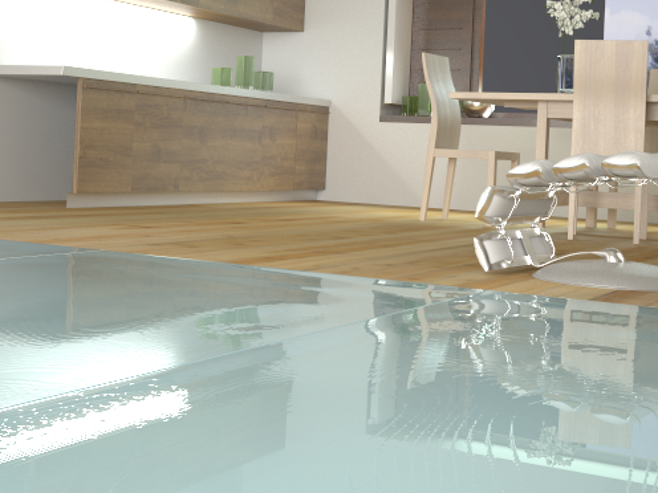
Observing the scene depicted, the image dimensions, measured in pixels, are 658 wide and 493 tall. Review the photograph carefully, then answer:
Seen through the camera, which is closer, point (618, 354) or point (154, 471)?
point (154, 471)

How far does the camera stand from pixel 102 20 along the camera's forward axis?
25.1ft

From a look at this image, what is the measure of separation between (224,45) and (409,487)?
7.88m

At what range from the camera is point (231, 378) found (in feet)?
6.58

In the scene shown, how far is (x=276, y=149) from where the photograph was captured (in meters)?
8.60

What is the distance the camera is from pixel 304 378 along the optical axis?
2.04 meters

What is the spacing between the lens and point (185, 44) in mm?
8541

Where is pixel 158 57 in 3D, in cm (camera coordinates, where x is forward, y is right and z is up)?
(826, -122, 135)

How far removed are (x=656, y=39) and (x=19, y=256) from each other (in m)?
6.02

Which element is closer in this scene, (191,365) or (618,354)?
(191,365)

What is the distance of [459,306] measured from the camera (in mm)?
3124

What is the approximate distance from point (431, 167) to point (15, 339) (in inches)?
197

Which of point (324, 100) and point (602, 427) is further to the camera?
point (324, 100)

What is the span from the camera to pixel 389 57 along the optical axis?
907 centimetres

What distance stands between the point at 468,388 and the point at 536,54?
7.25 m

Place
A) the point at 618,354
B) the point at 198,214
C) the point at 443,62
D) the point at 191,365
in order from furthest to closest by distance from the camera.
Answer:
1. the point at 443,62
2. the point at 198,214
3. the point at 618,354
4. the point at 191,365

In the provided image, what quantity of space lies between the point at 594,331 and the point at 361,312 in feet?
1.81

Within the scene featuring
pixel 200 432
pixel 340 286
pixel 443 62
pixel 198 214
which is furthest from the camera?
pixel 443 62

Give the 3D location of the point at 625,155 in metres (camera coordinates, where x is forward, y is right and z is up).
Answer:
(3.73, 0.93, 0.29)

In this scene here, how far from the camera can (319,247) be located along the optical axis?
4.81m

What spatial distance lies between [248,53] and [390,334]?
7036mm

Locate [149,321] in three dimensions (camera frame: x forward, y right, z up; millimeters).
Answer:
(2586, -395, -163)

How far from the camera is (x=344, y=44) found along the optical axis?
9.21 m
